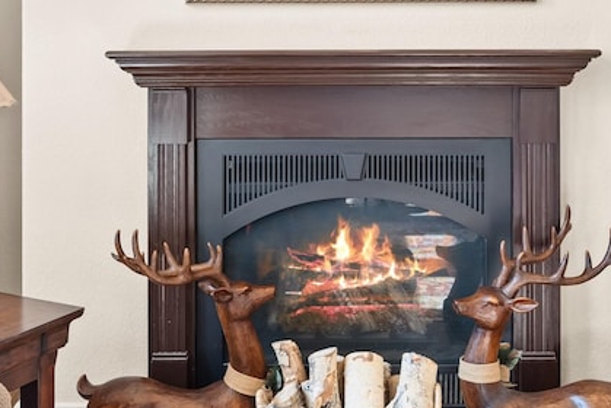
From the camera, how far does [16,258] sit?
4069 millimetres

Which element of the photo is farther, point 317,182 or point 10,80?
point 10,80

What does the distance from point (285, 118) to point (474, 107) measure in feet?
1.95

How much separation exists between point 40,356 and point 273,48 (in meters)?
1.30

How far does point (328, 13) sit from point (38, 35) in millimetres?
924

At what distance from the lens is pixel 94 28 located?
10.7 ft

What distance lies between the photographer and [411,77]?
307cm

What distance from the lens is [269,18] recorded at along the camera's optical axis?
10.6 ft

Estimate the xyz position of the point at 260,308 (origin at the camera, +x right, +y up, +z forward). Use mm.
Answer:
(-142, -329, 3197)

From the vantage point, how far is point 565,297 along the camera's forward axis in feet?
10.6

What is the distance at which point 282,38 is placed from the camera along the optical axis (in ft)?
10.6

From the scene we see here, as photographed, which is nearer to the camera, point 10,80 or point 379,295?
point 379,295

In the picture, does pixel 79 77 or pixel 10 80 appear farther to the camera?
pixel 10 80

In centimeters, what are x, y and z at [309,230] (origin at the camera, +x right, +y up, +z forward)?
(1, -9, 325)

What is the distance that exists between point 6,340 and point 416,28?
1.63 metres

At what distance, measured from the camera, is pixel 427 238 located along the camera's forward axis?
3231mm

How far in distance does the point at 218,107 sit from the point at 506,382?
1.23 metres

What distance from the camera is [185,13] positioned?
3.24 m

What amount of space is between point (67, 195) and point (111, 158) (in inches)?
7.4

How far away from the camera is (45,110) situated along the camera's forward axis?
3271mm

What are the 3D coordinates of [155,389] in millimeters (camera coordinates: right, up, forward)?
(-432, -536, 2934)
